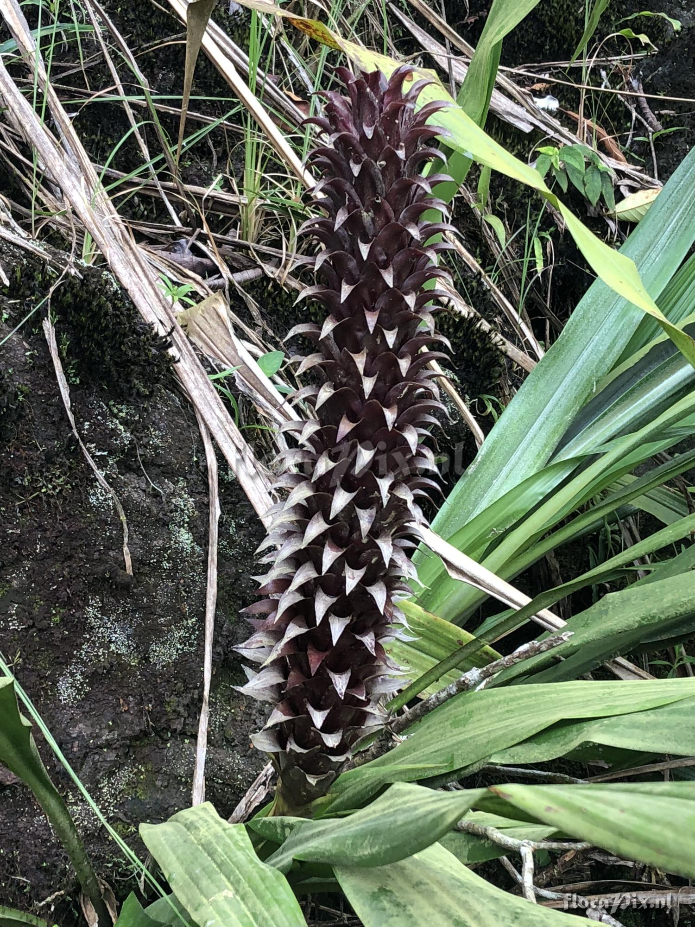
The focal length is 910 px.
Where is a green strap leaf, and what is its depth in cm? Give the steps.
Location: (375, 828)
Opposite edges: (269, 856), (483, 791)
Apparent size = √((483 - 269)² + (856 - 791)²) = 224 px
Actual size ≈ 13.0 cm
Distance = focal length · actual size / apparent size = 910 · 13.0 / 224 = 52.8 cm
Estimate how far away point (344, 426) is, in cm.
66.0
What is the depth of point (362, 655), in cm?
71.1
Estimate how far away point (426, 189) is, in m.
0.660
